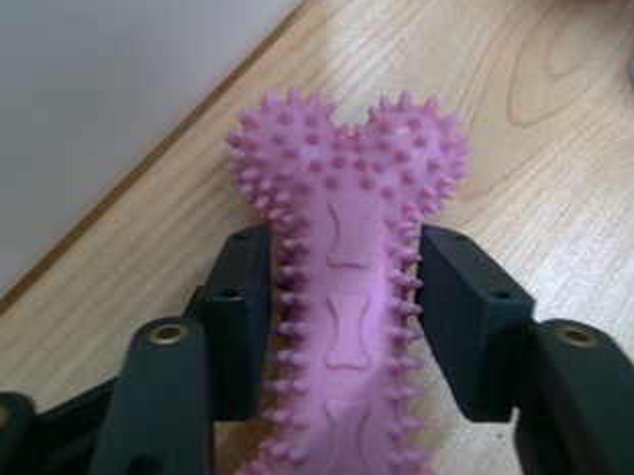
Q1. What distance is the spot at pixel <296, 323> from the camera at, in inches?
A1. 3.0 inches

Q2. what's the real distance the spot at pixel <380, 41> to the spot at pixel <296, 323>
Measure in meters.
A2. 0.104 meters

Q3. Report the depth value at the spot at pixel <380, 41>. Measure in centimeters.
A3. 14.3 centimeters

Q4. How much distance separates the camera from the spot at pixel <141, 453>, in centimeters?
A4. 4.7 centimeters

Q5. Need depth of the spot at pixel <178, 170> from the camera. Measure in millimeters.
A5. 129 millimeters

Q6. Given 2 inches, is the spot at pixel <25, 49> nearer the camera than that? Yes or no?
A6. no

